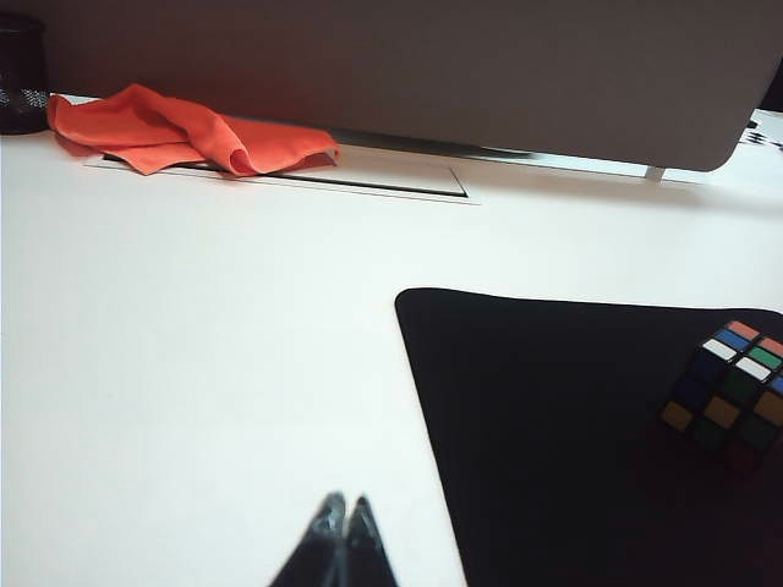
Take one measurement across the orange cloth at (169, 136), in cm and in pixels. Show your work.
Actual size ≈ 25.2 cm
Opposite edges: (48, 106), (289, 166)
Apparent size = √((289 - 48)² + (166 - 106)²) = 248 px
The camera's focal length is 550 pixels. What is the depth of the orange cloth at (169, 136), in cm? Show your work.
Depth = focal length · actual size / apparent size = 550 · 25.2 / 248 = 55.9 cm
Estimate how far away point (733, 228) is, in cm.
68.4
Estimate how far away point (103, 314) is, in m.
0.347
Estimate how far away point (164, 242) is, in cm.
43.1
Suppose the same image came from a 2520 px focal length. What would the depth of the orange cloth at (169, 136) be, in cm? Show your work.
Depth = focal length · actual size / apparent size = 2520 · 25.2 / 248 = 256.1 cm
